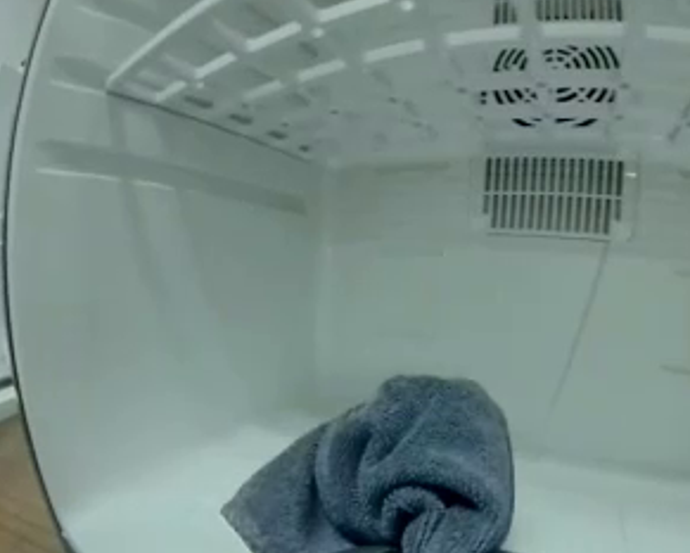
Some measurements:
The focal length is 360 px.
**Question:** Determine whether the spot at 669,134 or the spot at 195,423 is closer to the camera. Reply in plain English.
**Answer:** Going with the spot at 669,134.

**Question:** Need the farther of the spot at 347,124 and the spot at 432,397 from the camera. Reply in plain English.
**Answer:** Looks like the spot at 347,124.

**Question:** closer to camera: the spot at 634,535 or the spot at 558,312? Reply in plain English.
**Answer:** The spot at 634,535, it seems.

